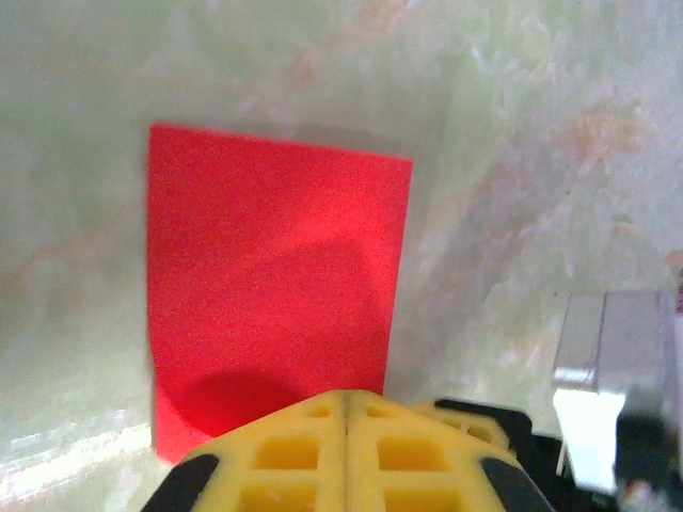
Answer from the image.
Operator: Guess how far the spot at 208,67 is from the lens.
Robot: 5.0 inches or so.
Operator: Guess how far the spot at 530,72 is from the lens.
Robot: 9.6 inches or so.
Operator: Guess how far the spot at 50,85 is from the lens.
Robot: 4.1 inches or so.
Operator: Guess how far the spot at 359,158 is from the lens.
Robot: 6.6 inches or so.
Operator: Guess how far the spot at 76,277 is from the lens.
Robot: 4.4 inches or so.
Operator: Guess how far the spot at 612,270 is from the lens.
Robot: 14.4 inches or so.
